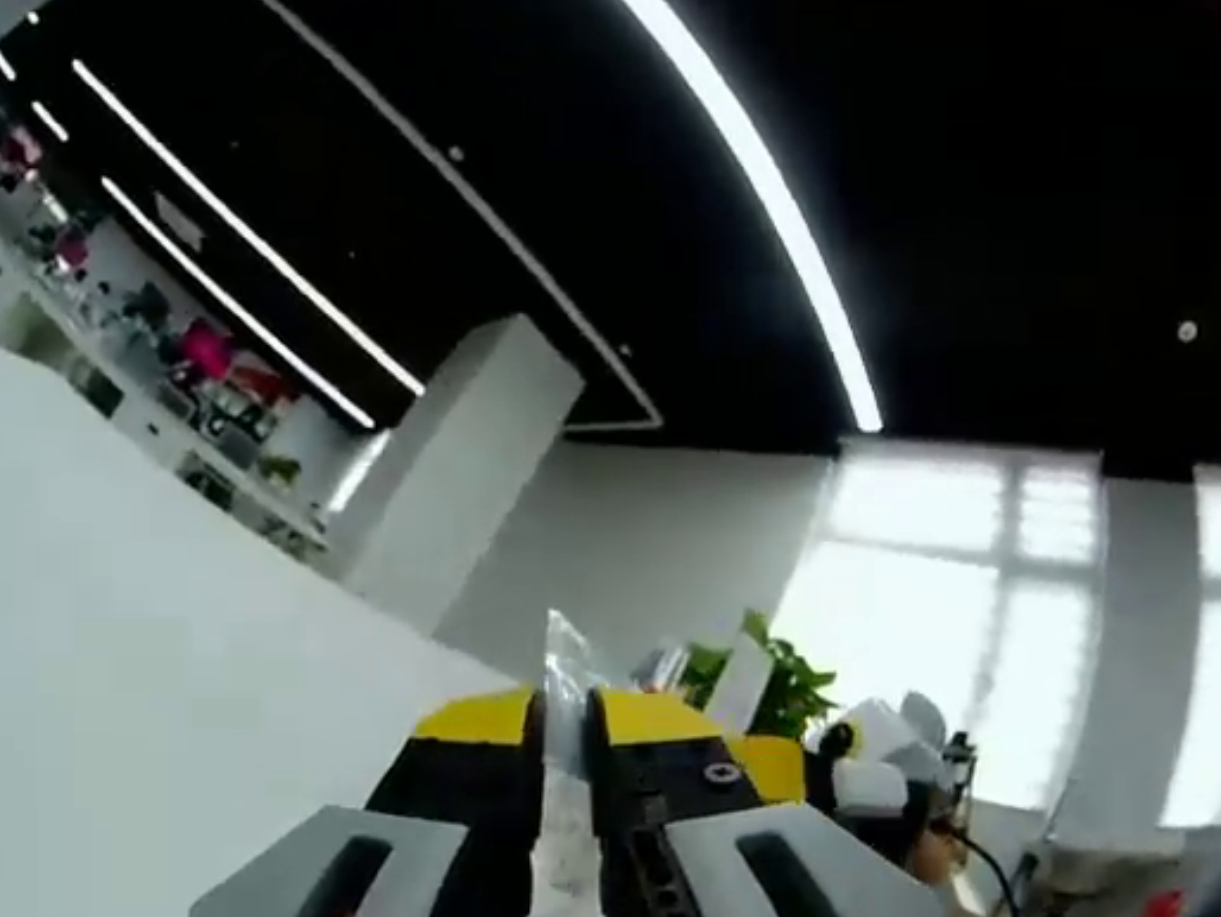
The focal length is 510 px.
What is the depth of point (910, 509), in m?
2.11
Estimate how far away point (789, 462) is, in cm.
273.5
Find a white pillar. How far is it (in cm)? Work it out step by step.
Location: (469, 445)
Edge pixels: (399, 428), (512, 503)
Size in pixels = √((512 - 399)² + (503 - 428)²) = 136 px
True size ≈ 85.3 cm
Depth = focal length × true size / size in pixels = 510 × 85.3 / 136 = 319.9 cm
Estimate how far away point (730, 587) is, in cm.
248.0
